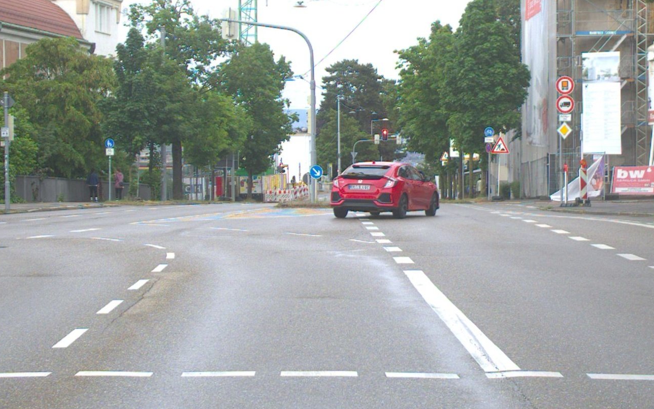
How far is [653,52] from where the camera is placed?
7783cm

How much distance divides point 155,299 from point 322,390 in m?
7.41

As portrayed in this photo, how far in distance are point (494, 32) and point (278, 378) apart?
2655 inches

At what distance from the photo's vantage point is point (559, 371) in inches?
482

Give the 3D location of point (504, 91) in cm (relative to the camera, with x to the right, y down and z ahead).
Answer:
(795, -500, 7755)

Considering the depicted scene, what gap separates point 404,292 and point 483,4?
6064cm

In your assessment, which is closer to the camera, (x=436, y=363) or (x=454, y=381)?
(x=454, y=381)

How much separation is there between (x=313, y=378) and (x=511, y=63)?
219ft

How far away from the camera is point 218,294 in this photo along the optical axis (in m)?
18.8

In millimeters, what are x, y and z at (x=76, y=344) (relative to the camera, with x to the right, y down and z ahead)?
(-2001, 1108, 13946)

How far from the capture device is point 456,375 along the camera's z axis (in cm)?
1216

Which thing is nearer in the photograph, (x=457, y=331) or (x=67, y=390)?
(x=67, y=390)

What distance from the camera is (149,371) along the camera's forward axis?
40.0 ft

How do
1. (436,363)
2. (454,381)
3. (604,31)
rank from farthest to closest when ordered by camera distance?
1. (604,31)
2. (436,363)
3. (454,381)

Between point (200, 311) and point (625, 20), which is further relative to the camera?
point (625, 20)

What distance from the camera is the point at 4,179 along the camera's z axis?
67.2 m

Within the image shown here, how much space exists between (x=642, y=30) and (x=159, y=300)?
62.0 meters

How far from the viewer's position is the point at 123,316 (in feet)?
53.8

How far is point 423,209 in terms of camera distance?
143 feet

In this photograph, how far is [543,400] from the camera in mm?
10718

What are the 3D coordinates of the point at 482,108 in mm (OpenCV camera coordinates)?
(7157, -4378, 79804)

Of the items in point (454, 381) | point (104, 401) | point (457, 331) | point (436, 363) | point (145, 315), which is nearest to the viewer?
point (104, 401)

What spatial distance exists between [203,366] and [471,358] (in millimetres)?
1992
